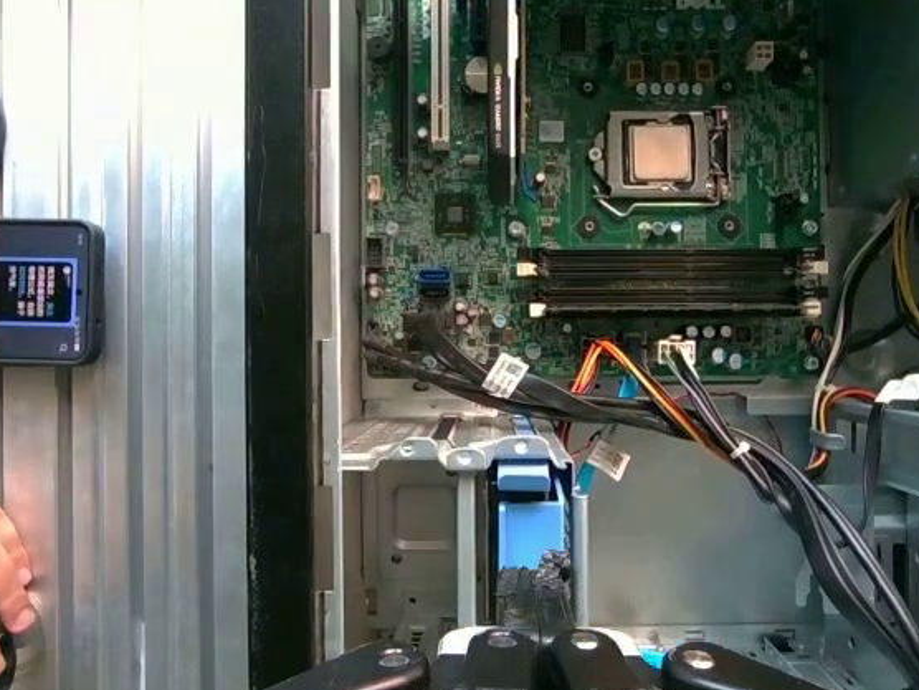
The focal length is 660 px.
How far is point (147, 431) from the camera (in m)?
0.364
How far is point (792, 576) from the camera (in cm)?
36.7
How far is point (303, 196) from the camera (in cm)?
19.0
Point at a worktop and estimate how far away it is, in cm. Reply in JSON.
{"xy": [162, 265], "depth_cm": 36.3}
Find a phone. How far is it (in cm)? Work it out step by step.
Location: (28, 292)
Edges: (33, 220), (33, 363)
Span in the image = 363 - 220 = 143 px
Actual span: about 7.7 cm
Depth = focal length * actual span / span in the image = 660 * 7.7 / 143 = 35.5 cm
